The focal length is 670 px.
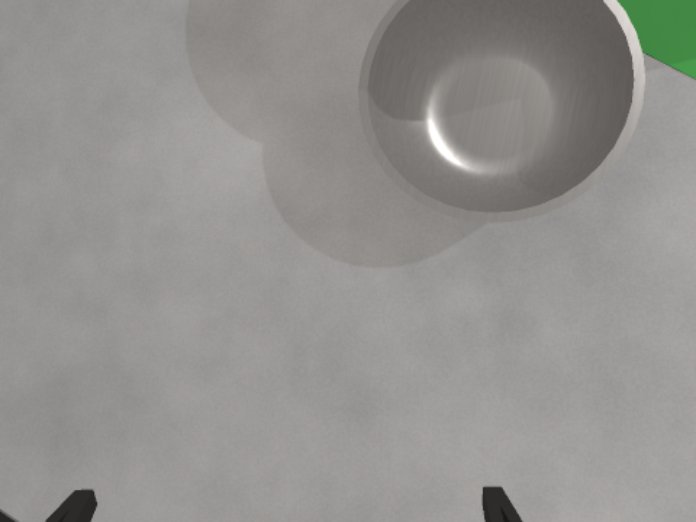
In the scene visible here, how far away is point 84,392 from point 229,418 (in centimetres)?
5.6

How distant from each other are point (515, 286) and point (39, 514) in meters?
0.18

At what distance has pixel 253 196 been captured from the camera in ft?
0.77

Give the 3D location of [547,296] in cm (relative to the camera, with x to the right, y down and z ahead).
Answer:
(6.3, 1.1, 20.6)

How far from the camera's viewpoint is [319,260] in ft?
0.74

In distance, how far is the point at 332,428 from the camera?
218mm

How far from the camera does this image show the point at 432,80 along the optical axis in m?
0.22

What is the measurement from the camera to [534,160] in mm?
208

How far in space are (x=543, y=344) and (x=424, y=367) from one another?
0.04 m

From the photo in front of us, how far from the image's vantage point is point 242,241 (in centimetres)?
23.5

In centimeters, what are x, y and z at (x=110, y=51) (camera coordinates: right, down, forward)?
(-9.0, -8.0, 25.9)

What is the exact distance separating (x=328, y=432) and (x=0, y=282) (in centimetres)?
13.8

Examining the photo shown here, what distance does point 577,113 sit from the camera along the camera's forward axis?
0.672 feet

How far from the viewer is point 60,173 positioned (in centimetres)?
25.7

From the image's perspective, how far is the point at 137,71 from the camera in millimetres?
255

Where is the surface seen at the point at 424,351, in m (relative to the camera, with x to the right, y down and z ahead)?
(0.025, 0.029, 0.213)
